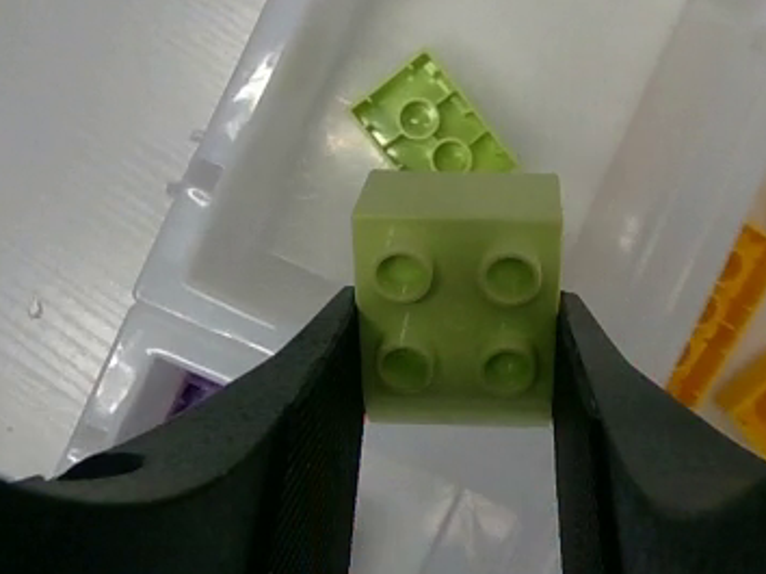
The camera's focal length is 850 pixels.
Could you estimate how far the lime green plastic brick at (459, 252) is from the camera?
12.9 centimeters

